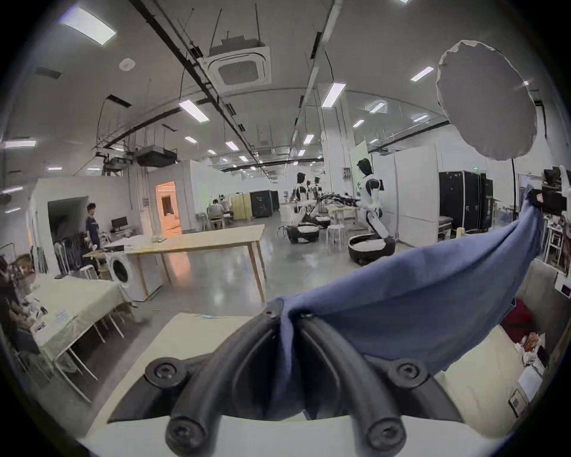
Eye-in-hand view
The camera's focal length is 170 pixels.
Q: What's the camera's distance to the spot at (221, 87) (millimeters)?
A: About 2175 millimeters
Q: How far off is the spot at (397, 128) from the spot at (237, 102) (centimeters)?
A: About 801.8 centimeters
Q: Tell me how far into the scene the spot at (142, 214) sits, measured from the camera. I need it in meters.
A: About 5.361 meters
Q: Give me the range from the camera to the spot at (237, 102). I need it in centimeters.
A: About 516.7 centimeters
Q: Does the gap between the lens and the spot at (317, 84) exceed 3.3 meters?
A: Yes
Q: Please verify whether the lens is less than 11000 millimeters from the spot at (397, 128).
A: Yes
